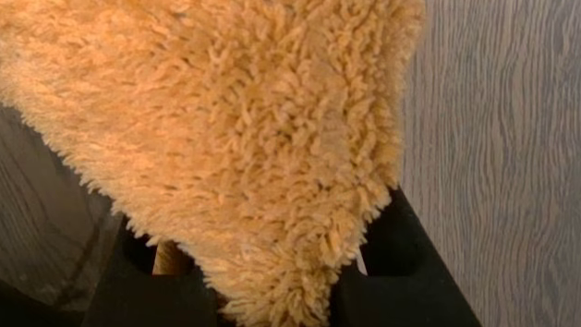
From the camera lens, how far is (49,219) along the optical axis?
48.6 centimetres

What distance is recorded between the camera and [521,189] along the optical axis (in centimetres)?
52.4

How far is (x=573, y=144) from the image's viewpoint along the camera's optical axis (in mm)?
509

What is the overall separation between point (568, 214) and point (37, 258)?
45.7cm

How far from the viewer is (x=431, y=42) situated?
447 millimetres

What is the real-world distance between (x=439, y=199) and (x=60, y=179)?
313 mm

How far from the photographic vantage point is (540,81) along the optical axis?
47.5 cm

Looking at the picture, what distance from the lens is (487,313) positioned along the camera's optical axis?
1.944 ft

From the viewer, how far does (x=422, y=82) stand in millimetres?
462

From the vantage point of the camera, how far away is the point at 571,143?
508 millimetres

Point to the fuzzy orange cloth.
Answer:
(166, 35)

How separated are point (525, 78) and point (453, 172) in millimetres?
91

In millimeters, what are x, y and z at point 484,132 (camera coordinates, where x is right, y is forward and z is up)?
(149, 491, 25)

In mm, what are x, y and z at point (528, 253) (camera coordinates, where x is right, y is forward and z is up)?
(204, 561, -77)
